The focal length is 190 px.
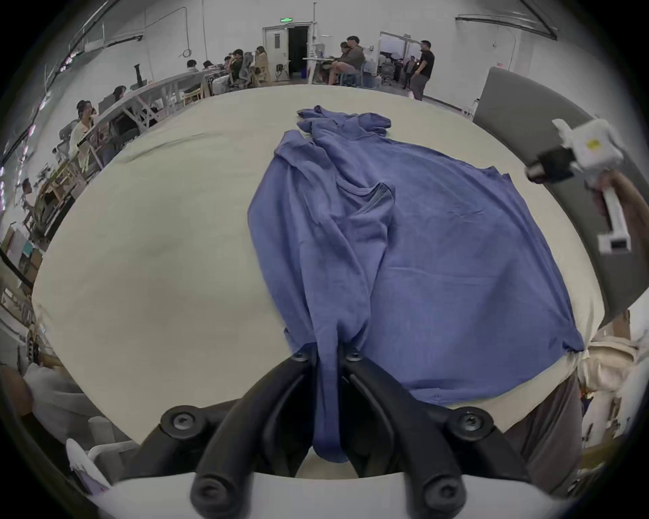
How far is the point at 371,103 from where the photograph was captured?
565mm

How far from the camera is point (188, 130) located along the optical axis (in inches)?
15.48

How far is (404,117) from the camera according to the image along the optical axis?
491mm

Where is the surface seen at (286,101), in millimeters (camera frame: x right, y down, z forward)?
(-132, -551, 513)

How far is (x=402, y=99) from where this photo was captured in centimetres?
73.7

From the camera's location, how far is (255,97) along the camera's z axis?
1.904 ft

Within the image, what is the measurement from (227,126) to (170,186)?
246 mm

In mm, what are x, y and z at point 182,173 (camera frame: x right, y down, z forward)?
(-261, -159, 265)

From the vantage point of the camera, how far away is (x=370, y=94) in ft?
2.315

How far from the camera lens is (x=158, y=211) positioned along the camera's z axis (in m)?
0.223

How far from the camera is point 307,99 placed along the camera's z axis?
53.4 cm

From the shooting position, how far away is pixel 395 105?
599 mm

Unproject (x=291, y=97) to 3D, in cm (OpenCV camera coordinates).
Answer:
(-12.8, -62.7, 55.9)
